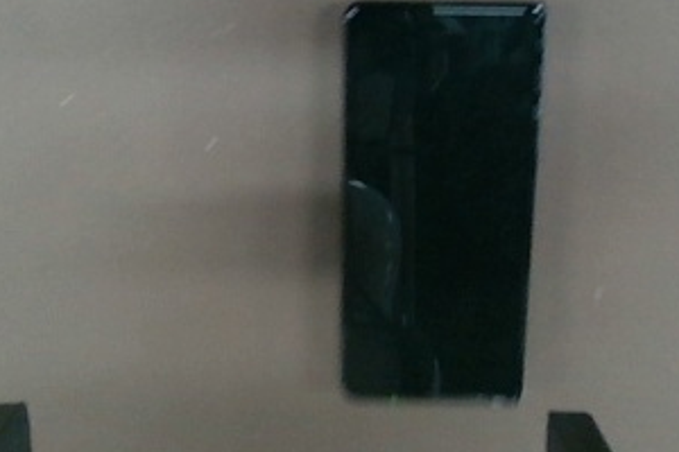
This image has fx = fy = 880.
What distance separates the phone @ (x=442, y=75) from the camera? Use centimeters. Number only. 31.3
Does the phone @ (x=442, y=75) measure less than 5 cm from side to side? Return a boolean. False
